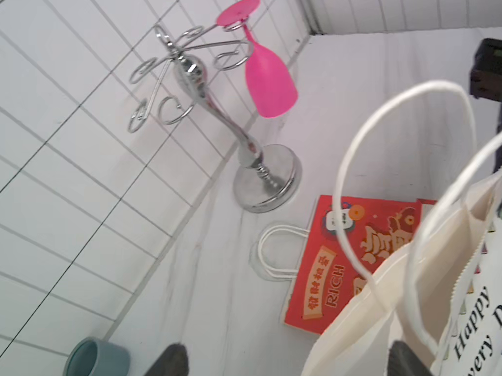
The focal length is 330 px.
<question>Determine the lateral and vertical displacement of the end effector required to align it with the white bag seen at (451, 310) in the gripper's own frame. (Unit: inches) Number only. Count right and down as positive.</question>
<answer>[4.1, 2.7]</answer>
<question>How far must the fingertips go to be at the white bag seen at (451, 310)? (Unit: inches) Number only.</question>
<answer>5.7</answer>
